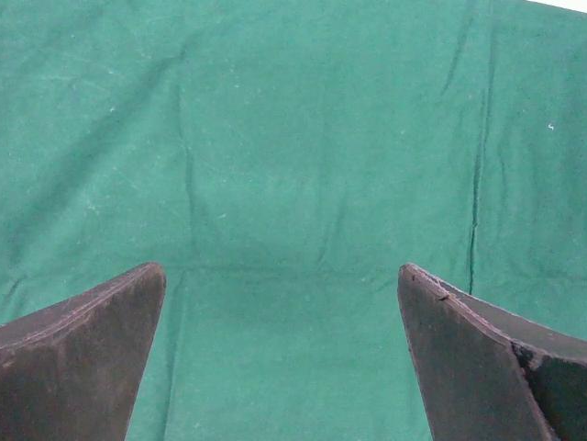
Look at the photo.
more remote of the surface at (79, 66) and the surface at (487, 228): surface at (487, 228)
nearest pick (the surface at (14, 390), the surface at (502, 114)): surface at (14, 390)
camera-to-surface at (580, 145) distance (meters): 0.447
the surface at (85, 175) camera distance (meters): 0.357
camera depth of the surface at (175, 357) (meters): 0.377
